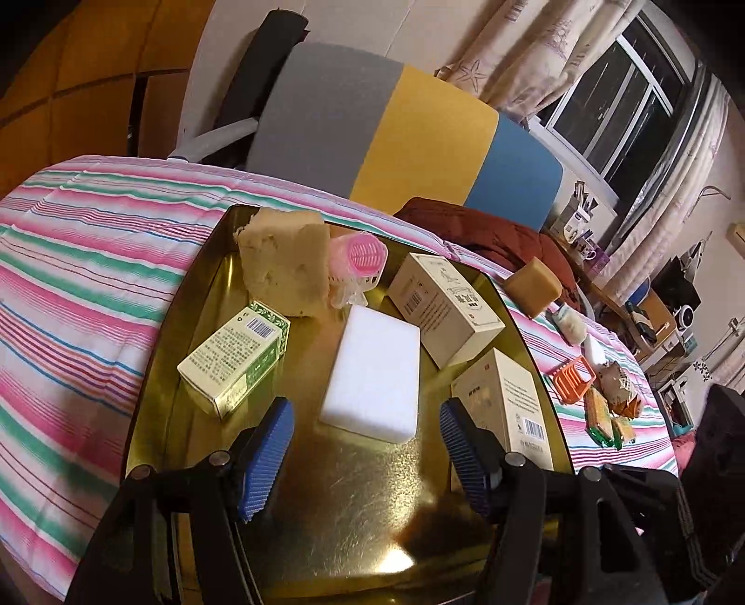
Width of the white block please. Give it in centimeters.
5.8 cm
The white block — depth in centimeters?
17.6 cm
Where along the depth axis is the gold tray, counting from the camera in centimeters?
13.9 cm
